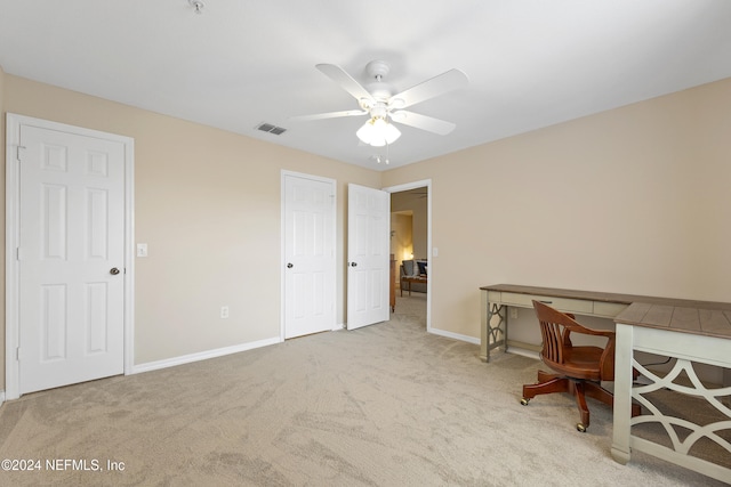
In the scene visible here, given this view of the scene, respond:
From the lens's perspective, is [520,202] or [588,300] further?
[520,202]

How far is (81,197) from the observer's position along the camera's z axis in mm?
2578

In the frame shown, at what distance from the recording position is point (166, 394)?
2424mm

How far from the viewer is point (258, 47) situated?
77.7 inches

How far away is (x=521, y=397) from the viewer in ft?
7.77

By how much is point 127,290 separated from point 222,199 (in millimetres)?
1242

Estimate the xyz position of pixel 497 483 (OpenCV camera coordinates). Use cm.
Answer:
(66, 120, 152)

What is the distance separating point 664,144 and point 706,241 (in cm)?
85

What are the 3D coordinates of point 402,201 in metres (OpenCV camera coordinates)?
(1.13, -1.28, 9.25)

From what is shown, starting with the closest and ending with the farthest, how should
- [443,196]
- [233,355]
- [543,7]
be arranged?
1. [543,7]
2. [233,355]
3. [443,196]

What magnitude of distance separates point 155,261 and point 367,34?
8.97 ft

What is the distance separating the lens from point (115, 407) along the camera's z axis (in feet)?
7.25

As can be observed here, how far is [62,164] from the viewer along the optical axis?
8.21 ft

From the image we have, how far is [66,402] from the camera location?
227cm

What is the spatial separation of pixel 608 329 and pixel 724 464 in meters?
1.33

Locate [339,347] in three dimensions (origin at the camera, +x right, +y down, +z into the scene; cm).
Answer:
(-30, 122, 359)

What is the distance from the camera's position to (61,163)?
2.50 meters

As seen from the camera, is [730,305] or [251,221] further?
[251,221]

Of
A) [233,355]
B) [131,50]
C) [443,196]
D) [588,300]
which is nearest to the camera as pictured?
[131,50]

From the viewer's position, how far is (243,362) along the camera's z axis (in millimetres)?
3121

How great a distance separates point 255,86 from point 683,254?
3716mm

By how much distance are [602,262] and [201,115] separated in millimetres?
4125

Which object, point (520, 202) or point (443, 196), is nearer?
point (520, 202)
